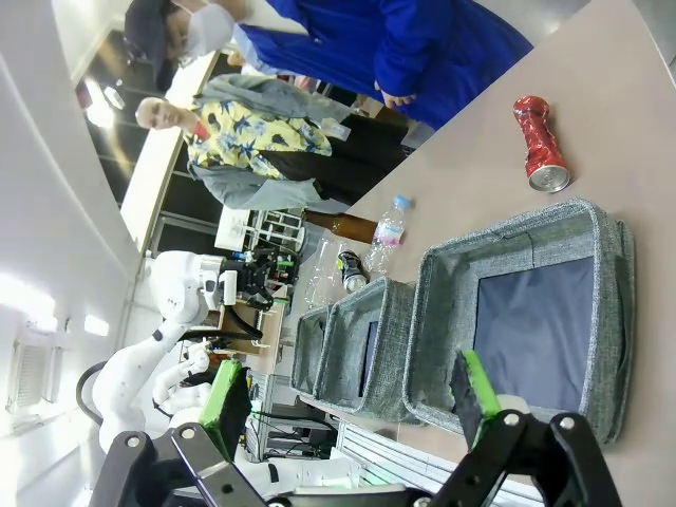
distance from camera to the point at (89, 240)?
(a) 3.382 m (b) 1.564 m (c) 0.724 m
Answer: (a)
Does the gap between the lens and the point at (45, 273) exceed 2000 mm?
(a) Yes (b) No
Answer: (a)
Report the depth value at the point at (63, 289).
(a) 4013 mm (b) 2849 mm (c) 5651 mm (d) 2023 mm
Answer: (b)
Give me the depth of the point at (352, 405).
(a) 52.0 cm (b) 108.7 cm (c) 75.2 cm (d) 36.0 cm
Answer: (c)
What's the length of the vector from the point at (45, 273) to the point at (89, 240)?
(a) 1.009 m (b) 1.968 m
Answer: (a)
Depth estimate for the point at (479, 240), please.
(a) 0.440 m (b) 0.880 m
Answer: (a)
